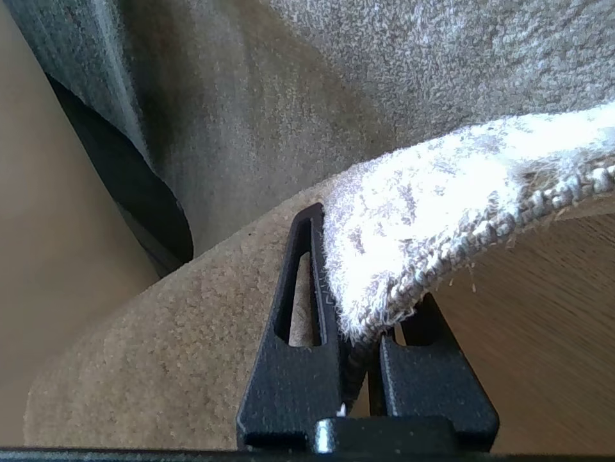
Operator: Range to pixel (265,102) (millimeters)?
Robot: The depth is 294 millimeters.
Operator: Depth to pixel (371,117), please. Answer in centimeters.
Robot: The camera is 26.0 centimeters from pixel (371,117).
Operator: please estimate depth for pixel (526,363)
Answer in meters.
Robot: It's about 0.265 meters away.
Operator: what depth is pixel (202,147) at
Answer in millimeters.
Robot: About 395 millimeters.
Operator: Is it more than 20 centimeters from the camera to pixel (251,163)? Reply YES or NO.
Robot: YES
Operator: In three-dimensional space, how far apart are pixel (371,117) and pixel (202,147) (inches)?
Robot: Close to 7.7 inches.
